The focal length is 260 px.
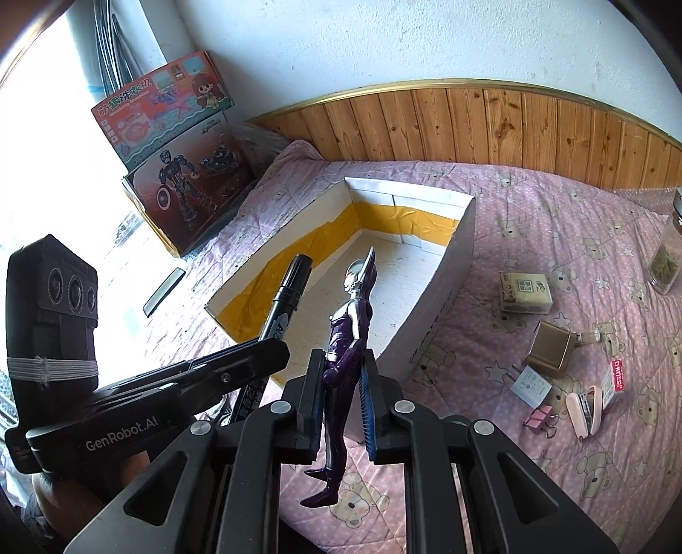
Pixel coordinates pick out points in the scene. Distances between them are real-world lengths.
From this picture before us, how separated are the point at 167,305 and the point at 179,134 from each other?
562 mm

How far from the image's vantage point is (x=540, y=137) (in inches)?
15.84

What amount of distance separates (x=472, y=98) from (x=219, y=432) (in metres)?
0.70

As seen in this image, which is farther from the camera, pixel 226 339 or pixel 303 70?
pixel 303 70

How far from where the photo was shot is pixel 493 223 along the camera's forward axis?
1.352ft

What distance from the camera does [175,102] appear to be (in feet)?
1.90

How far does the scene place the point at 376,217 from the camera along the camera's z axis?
1.439 ft

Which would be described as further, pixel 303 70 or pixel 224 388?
pixel 303 70

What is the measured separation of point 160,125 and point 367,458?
38.96 inches

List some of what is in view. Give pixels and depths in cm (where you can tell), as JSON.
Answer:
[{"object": "stapler", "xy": [588, 409]}, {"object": "pink bed quilt", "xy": [554, 222], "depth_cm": 36.5}]

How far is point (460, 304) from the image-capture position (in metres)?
0.33

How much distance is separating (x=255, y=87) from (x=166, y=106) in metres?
0.32

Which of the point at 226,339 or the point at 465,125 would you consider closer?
the point at 226,339

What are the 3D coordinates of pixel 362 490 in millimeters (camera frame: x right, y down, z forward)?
(23, 215, 219)

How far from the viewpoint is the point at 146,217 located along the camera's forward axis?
611 millimetres

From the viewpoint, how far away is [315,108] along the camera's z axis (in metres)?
0.67

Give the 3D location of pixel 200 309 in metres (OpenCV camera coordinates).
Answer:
(-0.305, 0.043, 0.511)

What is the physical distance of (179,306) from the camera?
21.56 inches
